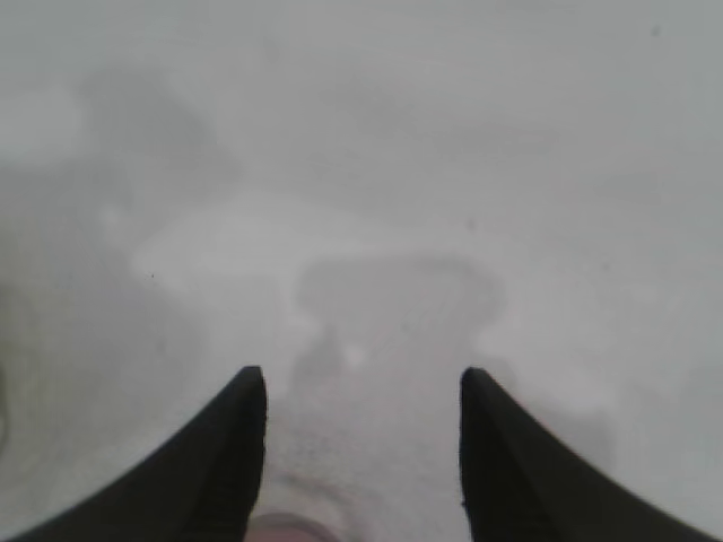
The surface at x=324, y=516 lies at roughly 24.1 centimetres from the camera.
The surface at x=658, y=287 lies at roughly 24.8 centimetres from the camera.
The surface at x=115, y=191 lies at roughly 27.4 centimetres from the camera.
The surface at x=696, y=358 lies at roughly 24.2 centimetres from the camera.
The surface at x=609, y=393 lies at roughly 24.2 centimetres from the camera.
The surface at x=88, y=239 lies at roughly 27.1 centimetres from the camera.
